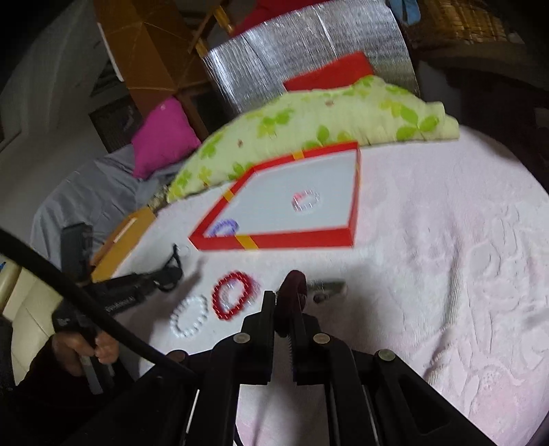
Give the 3D distance separating the surface at <111, 255> and the surface at <220, 309>. A rough figure will do.
The surface at <111, 255> and the surface at <220, 309> sit about 21 inches from each other.
Find the distance between the surface at <163, 285> and the camera. A rough figure will do.
The surface at <163, 285> has a depth from the camera of 9 inches.
Depth to the surface at <257, 387>, please. A rough figure will do.
From the viewpoint of this photo, the surface at <257, 387> is 6 inches away.
Determine the distance from the surface at <341, 151> to the surface at <163, 285>. A rough figure will do.
The surface at <341, 151> and the surface at <163, 285> sit about 16 inches from each other.
